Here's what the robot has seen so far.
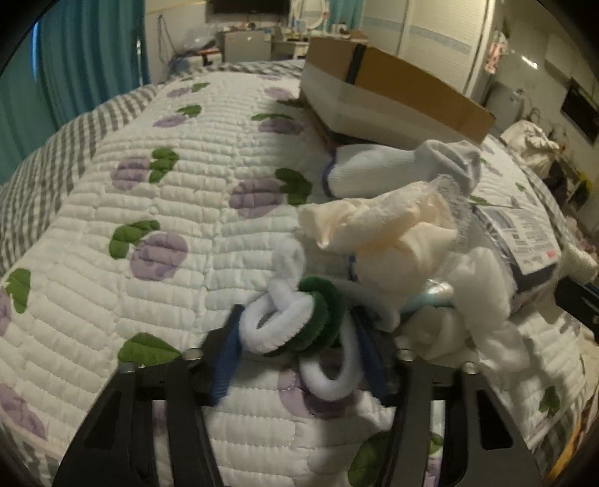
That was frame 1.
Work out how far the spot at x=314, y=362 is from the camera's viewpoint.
103 mm
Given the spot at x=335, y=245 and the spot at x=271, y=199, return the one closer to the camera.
the spot at x=335, y=245
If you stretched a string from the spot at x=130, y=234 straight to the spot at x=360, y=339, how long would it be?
176 mm
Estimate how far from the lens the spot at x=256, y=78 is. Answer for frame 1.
313 mm
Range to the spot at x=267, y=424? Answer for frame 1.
84 mm
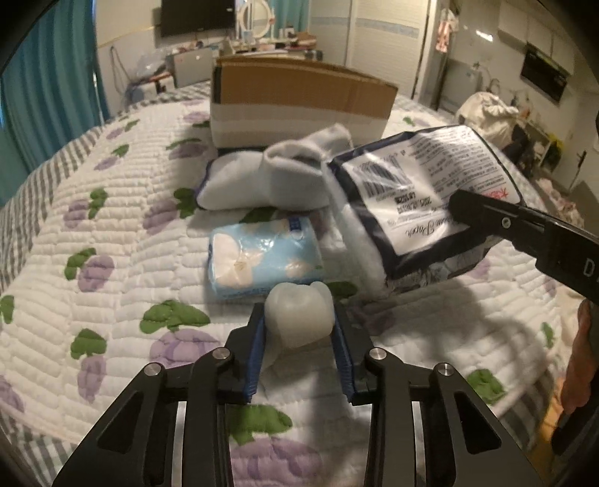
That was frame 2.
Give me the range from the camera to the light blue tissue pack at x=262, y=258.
148 mm
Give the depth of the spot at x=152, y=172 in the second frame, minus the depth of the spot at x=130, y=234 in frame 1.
81 mm
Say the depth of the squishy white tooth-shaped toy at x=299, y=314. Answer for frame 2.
96 mm
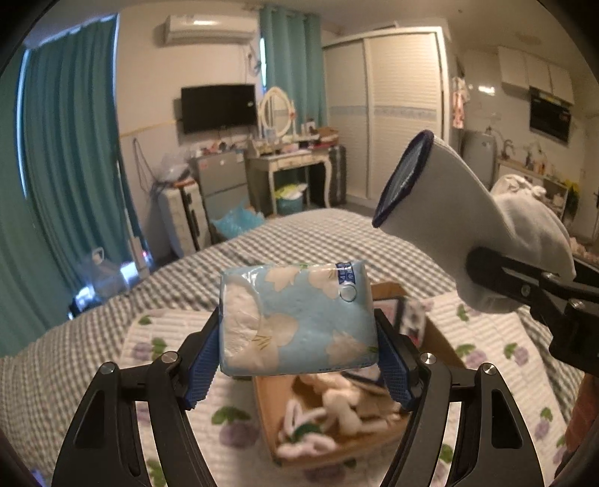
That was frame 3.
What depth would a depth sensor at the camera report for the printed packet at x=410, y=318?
238 mm
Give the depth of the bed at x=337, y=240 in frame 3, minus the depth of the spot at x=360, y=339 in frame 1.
476 mm
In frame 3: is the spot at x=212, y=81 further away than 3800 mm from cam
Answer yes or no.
no
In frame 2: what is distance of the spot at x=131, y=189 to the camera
210 mm
